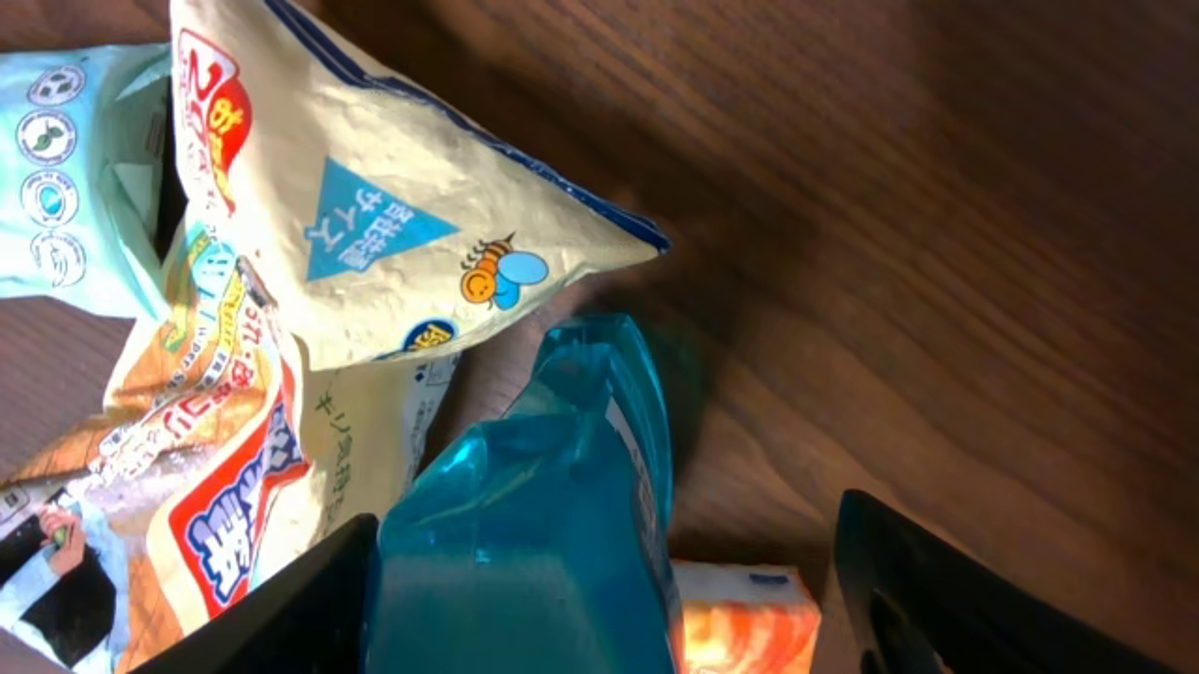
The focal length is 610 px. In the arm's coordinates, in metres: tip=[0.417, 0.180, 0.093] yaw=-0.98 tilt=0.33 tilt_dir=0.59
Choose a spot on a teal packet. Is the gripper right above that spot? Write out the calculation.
Teal packet: pixel (85, 120)
Where the gripper would land: (592, 557)
Error right in the image ≈ -0.129 m
Error up in the image ≈ 0.082 m
Image right, in the arm's axes = (cos(yaw), sin(yaw)) = (cos(-0.98), sin(-0.98)) = (0.557, -0.830)
Image up, in the arm's axes = (-sin(yaw), cos(yaw)) = (0.830, 0.557)
Move = error right * image right + error up * image up = -0.129 * (0.557, -0.830) + 0.082 * (0.830, 0.557) = (-0.004, 0.153) m
Target = tip + move = (0.417, 0.180) + (-0.004, 0.153) = (0.413, 0.333) m
Distance to move = sqrt((-0.004)^2 + 0.153^2) = 0.153 m
Lined up (within 0.02 m)? 0.153 >= 0.02, so no
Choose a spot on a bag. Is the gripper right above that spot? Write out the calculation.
Bag: pixel (414, 233)
Where the gripper would land: (592, 557)
Error right in the image ≈ -0.037 m
Error up in the image ≈ 0.053 m
Image right, in the arm's axes = (cos(yaw), sin(yaw)) = (cos(-0.98), sin(-0.98)) = (0.557, -0.830)
Image up, in the arm's axes = (-sin(yaw), cos(yaw)) = (0.830, 0.557)
Move = error right * image right + error up * image up = -0.037 * (0.557, -0.830) + 0.053 * (0.830, 0.557) = (0.023, 0.060) m
Target = tip + move = (0.417, 0.180) + (0.023, 0.060) = (0.440, 0.240) m
Distance to move = sqrt(0.023^2 + 0.060^2) = 0.064 m
Lined up (within 0.02 m)? 0.064 >= 0.02, so no
